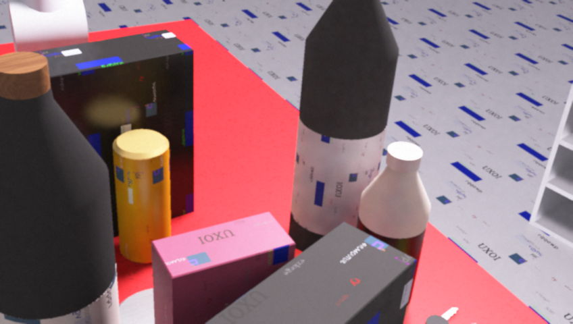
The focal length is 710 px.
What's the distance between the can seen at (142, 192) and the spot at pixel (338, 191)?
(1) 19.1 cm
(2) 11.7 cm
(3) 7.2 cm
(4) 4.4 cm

(1) 19.1 cm

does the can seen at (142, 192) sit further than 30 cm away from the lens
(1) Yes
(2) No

(1) Yes

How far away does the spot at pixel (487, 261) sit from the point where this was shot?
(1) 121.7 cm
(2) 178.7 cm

(2) 178.7 cm

